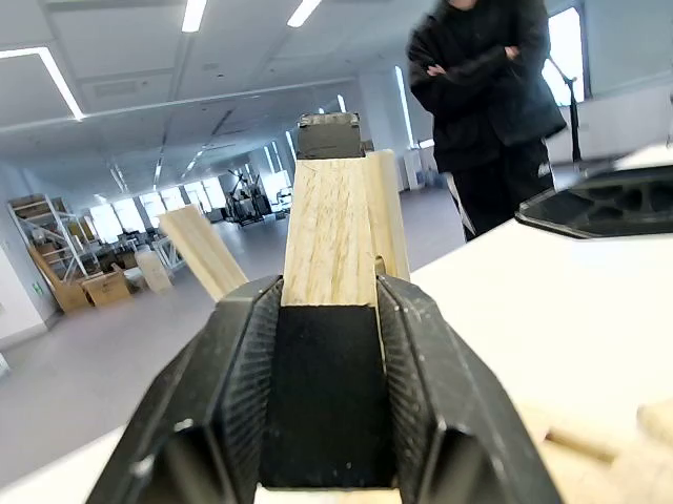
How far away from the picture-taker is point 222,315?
0.073 m

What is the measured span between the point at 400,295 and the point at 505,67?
4.131 feet

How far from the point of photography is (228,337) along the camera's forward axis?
0.213 ft

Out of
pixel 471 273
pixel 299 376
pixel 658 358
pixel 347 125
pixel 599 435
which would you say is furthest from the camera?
pixel 471 273

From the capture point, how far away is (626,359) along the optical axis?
290 mm

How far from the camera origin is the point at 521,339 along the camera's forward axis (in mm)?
356

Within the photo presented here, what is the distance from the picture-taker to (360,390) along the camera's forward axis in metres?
0.079

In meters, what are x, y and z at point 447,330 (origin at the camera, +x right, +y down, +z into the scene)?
(0.022, 0.012, 0.064)

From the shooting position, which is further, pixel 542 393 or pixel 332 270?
pixel 542 393

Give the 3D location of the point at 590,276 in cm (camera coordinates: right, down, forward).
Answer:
(35.2, 1.1, 44.1)

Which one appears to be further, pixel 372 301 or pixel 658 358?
pixel 658 358

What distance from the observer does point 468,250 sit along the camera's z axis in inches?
26.03

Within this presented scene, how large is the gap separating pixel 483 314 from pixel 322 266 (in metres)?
0.389

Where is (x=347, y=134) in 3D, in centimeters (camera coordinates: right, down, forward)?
(0.5, -5.7, 13.4)

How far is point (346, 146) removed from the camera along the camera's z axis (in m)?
0.129

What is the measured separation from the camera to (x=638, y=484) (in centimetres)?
16.9

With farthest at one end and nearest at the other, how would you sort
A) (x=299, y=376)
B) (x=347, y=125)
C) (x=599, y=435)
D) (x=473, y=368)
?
(x=599, y=435), (x=347, y=125), (x=299, y=376), (x=473, y=368)

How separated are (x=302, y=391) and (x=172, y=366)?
1.22 inches

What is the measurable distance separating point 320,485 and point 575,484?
0.641 feet

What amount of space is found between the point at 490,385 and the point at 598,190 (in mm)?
117

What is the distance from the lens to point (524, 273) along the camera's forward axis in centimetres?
50.4

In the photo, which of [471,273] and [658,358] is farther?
[471,273]

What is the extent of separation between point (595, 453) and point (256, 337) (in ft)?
0.783
